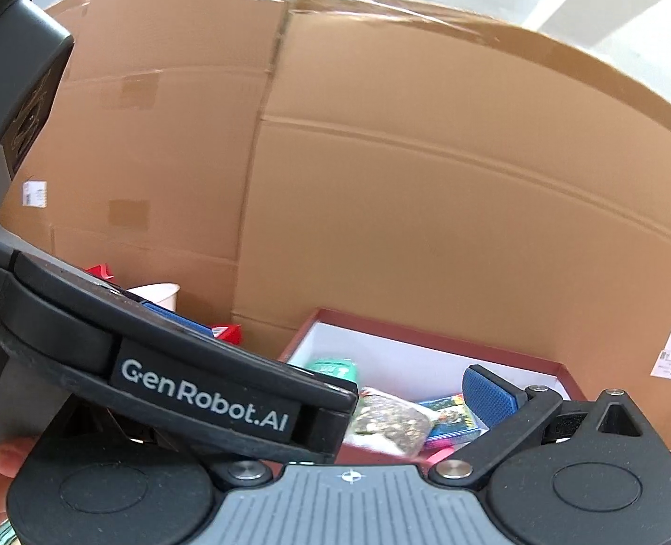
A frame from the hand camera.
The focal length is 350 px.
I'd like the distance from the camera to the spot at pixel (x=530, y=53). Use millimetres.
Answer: 279 mm
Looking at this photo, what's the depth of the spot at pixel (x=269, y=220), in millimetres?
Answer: 364 mm
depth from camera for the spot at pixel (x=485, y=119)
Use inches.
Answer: 12.0 in
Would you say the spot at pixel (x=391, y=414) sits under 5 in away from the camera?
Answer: no
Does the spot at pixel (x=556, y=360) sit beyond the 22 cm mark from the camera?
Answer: yes
